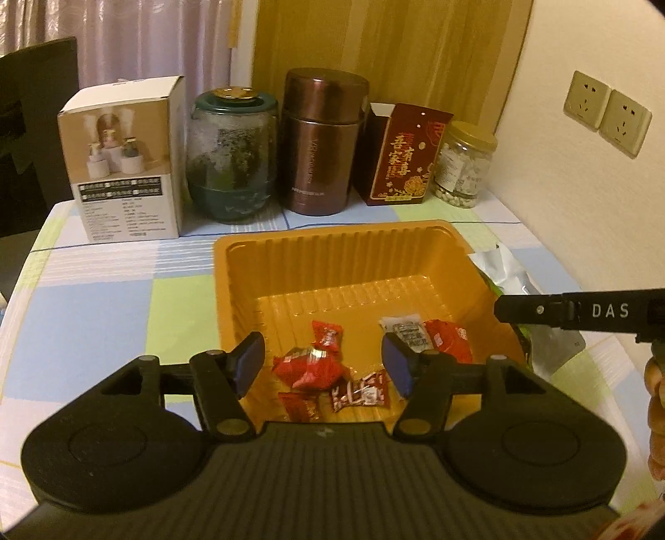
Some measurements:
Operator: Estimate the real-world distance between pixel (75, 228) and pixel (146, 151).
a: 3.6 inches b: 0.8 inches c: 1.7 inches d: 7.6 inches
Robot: d
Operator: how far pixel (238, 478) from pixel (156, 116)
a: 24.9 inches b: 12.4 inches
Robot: b
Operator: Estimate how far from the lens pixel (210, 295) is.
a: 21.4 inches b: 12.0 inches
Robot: b
